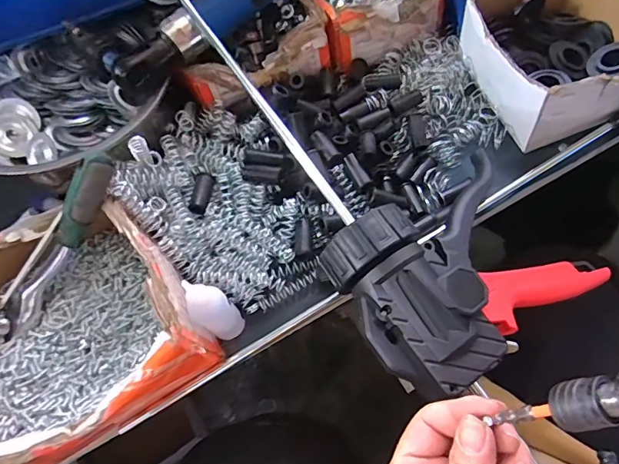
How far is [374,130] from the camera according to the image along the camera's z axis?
39.9 centimetres

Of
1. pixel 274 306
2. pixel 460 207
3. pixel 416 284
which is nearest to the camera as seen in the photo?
pixel 416 284

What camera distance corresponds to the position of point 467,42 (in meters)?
0.42

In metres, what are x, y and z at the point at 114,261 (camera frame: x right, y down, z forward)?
(-0.147, 0.024, 0.371)

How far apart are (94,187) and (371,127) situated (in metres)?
0.22

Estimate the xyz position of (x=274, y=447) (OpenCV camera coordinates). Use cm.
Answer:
(-3.1, 20.4, 42.1)

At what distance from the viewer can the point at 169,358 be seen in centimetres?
29.1

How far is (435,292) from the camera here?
27.0 cm

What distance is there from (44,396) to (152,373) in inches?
3.75

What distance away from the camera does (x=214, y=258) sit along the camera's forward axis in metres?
0.36

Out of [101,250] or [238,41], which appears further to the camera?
[238,41]

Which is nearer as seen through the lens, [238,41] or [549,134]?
[549,134]

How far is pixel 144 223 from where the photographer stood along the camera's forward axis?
367mm

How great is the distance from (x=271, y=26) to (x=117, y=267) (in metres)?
0.26

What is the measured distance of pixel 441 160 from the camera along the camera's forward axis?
0.40 meters

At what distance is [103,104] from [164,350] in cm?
22.5

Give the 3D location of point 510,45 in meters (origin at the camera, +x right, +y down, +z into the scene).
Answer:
(0.196, -0.181, 0.418)

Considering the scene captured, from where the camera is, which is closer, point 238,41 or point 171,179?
point 171,179

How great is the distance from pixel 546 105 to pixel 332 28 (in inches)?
8.11

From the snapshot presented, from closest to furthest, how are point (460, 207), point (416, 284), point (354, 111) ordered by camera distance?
point (416, 284)
point (460, 207)
point (354, 111)

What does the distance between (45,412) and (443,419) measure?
26.1 centimetres

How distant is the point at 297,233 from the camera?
14.62 inches

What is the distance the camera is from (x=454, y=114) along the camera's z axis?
41.9cm
